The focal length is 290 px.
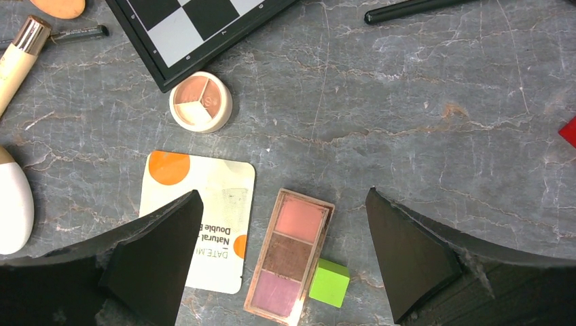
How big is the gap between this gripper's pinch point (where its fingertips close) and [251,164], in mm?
105

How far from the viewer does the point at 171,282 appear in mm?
109

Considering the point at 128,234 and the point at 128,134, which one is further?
the point at 128,134

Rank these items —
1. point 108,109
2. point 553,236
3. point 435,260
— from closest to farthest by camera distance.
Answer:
point 435,260 → point 553,236 → point 108,109

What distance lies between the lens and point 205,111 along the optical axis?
0.782 feet

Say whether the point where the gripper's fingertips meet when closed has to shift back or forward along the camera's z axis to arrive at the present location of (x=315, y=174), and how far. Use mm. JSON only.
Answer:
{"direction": "forward", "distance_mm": 94}

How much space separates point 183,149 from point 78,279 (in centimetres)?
20.4

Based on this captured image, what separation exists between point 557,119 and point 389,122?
0.13 meters

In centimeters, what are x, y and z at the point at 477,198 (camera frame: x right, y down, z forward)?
(15.1, 2.7, 23.0)

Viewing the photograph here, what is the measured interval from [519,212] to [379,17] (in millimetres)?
189

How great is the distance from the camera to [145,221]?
0.10 metres

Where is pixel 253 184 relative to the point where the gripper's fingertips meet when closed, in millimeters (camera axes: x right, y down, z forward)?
(-26, 0, 98)

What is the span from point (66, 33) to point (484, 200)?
1.255ft

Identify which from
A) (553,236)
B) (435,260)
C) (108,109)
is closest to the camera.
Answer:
(435,260)

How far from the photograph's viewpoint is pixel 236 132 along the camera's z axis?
251 millimetres

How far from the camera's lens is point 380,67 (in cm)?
23.9

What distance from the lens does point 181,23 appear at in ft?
0.77

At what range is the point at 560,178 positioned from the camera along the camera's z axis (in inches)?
8.84

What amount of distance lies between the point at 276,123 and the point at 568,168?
0.755ft

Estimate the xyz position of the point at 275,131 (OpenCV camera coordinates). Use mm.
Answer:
(-9, -27, 248)

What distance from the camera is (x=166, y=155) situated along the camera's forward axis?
0.26 metres

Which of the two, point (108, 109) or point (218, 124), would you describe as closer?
point (218, 124)

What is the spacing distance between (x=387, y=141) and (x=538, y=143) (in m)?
0.12

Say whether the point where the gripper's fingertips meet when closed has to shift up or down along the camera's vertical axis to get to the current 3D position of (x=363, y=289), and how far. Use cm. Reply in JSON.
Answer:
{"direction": "down", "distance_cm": 8.6}

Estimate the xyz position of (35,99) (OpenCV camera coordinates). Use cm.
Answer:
(-23.4, -6.0, 27.2)

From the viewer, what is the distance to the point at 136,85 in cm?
26.1

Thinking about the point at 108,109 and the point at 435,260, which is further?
the point at 108,109
